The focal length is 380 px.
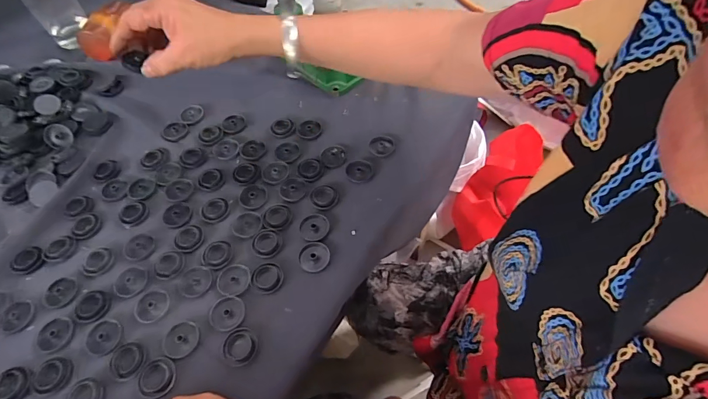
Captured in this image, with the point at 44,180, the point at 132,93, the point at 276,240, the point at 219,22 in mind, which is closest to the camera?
the point at 219,22

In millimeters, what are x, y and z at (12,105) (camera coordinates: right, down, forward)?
(-494, -137, 545)

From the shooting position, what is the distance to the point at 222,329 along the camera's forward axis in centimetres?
36.1

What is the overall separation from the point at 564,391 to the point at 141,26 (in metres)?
0.467

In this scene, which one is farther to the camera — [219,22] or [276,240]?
[276,240]

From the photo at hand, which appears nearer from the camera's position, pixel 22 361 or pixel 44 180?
pixel 22 361

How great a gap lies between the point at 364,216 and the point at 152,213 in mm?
250

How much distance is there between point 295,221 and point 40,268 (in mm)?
283

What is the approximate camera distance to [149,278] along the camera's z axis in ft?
1.309

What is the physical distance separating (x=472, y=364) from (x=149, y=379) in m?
0.311

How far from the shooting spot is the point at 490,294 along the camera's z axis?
0.390 m

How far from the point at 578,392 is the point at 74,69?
0.749 metres

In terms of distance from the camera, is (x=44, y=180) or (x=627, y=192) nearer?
(x=627, y=192)

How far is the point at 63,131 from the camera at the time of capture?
51.5 centimetres

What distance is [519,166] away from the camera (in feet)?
2.759

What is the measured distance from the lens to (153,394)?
13.11 inches

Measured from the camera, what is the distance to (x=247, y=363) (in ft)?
1.124

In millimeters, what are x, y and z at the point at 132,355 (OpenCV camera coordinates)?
(-209, 146, 354)

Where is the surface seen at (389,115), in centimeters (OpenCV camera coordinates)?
(4.9, -11.4, 51.1)

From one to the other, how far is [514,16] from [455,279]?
0.997 ft

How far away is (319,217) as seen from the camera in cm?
42.6

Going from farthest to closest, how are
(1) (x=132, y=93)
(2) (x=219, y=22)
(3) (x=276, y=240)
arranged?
(1) (x=132, y=93) → (3) (x=276, y=240) → (2) (x=219, y=22)

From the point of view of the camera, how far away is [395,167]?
18.14 inches
